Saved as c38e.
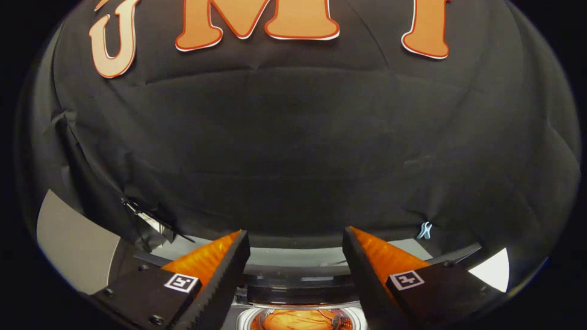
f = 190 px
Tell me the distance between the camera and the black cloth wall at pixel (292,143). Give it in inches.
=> 21.1
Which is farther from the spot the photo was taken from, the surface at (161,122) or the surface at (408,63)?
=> surface at (161,122)
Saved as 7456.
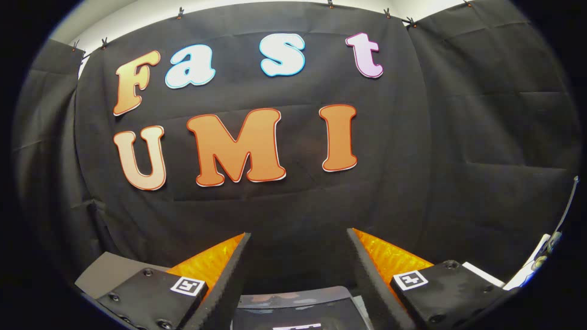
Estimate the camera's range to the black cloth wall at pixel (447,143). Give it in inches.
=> 33.1
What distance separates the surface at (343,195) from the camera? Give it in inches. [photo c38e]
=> 26.9
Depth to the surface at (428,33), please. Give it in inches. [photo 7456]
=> 27.6
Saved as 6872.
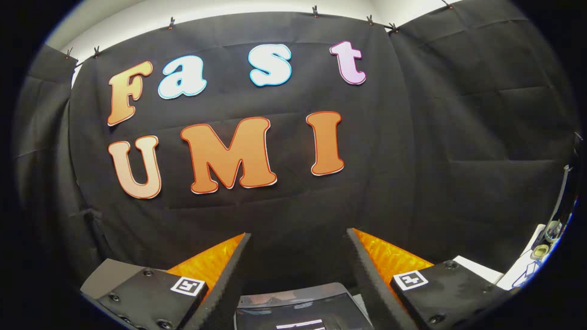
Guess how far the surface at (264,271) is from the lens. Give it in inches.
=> 33.3
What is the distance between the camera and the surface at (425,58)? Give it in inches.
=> 31.9
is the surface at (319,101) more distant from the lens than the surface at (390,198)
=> no
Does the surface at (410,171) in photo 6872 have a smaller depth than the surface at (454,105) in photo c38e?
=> no
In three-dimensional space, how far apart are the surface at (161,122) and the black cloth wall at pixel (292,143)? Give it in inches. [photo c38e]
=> 16.3
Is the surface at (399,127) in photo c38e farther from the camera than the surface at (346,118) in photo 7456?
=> no
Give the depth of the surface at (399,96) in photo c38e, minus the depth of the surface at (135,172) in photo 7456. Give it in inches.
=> -9.3
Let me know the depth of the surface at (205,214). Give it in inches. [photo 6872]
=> 30.6
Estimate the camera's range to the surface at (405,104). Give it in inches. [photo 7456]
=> 34.9
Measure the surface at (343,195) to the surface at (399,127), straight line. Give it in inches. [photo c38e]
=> 13.2
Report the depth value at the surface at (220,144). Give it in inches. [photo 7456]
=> 29.1
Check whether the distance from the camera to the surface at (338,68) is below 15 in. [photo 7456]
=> no
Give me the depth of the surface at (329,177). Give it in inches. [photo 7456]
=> 33.9
